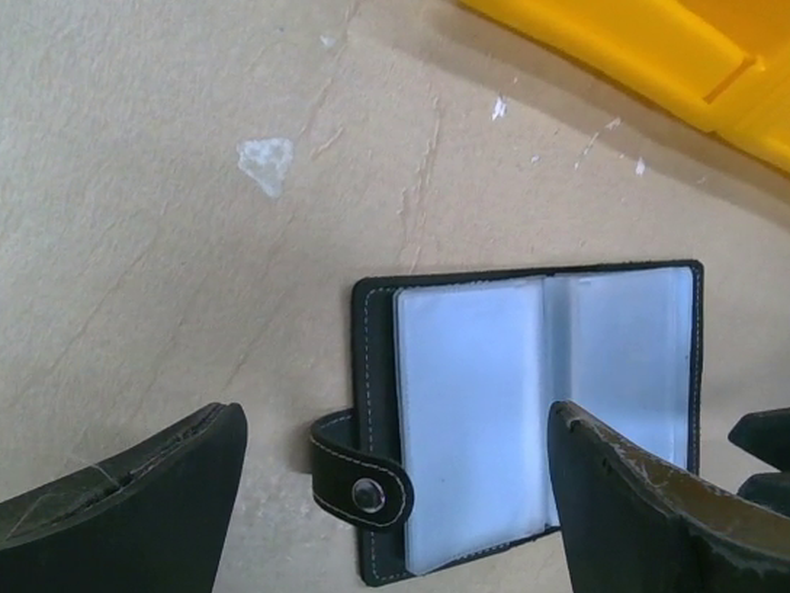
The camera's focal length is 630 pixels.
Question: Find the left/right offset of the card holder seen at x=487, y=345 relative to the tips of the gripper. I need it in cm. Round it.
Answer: 3 centimeters to the right.

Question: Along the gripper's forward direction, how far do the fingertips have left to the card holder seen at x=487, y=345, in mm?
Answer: 55 millimeters.

